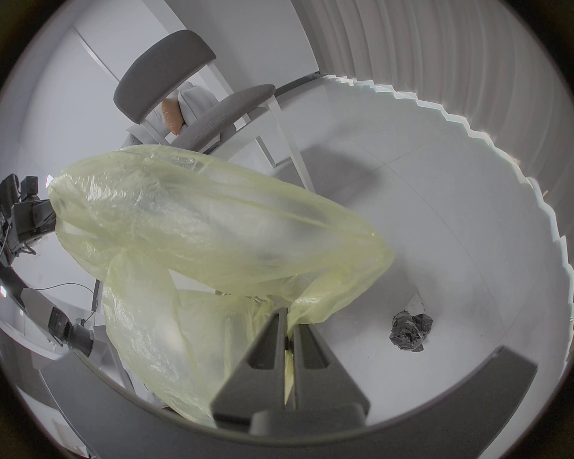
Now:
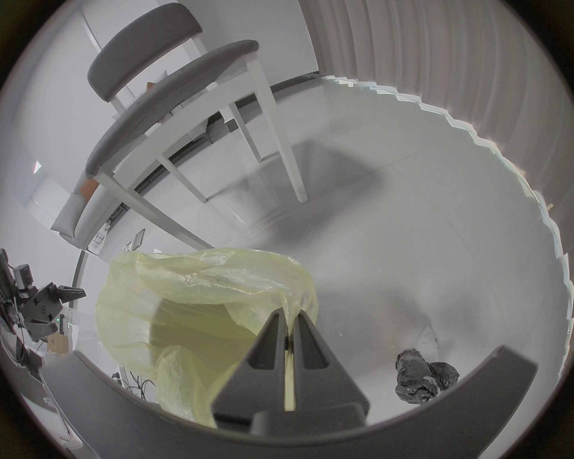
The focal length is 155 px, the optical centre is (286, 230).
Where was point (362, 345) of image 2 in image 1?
[364, 309]
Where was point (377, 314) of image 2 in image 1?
[374, 285]
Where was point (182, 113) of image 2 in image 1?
[224, 146]
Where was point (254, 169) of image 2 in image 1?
[269, 174]
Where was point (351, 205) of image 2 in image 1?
[352, 201]
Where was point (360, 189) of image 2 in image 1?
[360, 188]
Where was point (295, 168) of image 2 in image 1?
[306, 176]
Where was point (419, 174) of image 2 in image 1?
[411, 171]
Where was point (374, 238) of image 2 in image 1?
[371, 227]
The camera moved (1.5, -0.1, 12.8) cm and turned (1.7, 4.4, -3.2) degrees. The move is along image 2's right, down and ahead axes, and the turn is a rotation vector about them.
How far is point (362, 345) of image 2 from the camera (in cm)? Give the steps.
Match in image 1: (364, 309)
Lens distortion: too large to triangulate
Depth ≈ 27.1 cm
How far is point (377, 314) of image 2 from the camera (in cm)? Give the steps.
Match in image 1: (374, 285)
Lens distortion: too large to triangulate
Depth ≈ 29.3 cm
